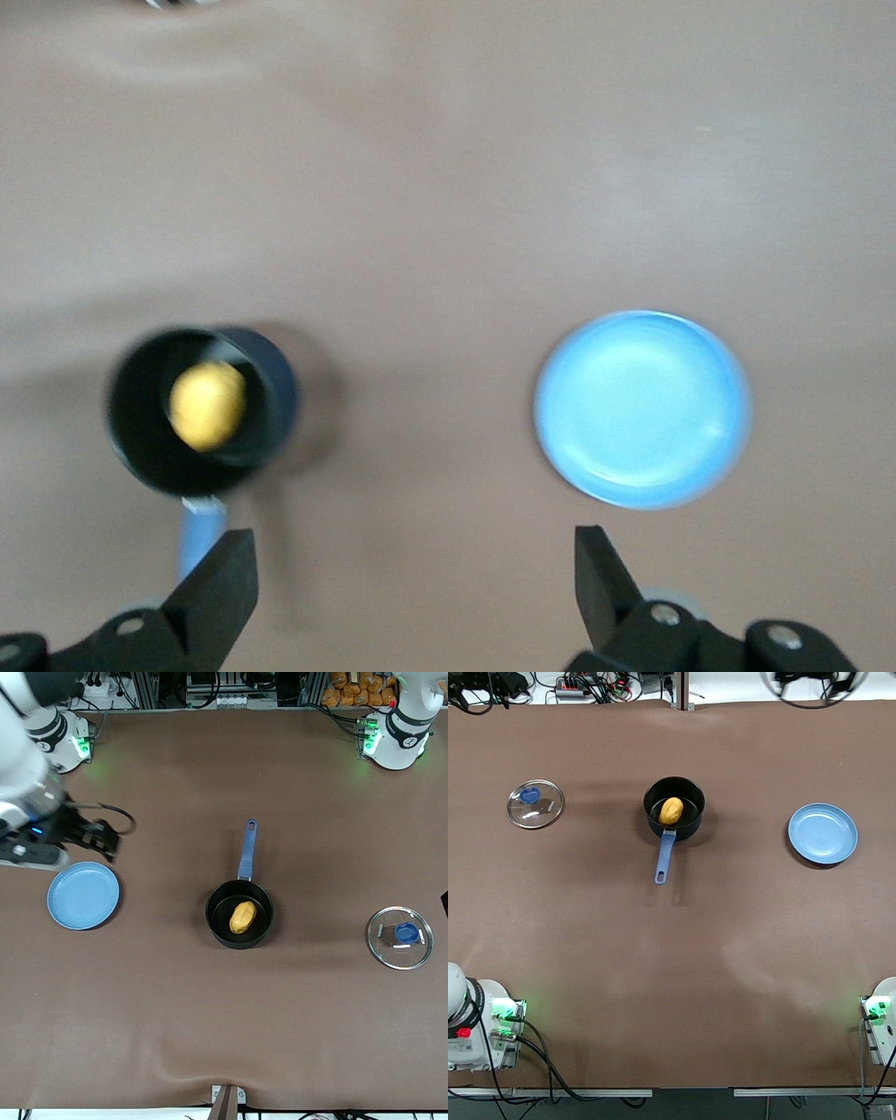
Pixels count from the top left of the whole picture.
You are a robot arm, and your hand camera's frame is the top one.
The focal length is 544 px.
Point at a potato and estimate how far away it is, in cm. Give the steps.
Pixel: (206, 406)
Opposite edges: (206, 361), (206, 452)
Size in the image = 452 - 361 = 91 px
Physical size: about 9.3 cm
Depth = focal length * physical size / size in the image = 544 * 9.3 / 91 = 55.6 cm
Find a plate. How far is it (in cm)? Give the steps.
Pixel: (644, 409)
Opposite edges: (536, 410), (750, 410)
Size in the image = 750 - 536 = 214 px
Physical size: about 21.8 cm
Depth = focal length * physical size / size in the image = 544 * 21.8 / 214 = 55.4 cm
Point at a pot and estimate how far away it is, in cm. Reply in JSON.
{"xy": [140, 419], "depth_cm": 56.3}
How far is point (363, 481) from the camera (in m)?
0.587
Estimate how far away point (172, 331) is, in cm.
52.5
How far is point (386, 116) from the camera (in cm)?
54.5
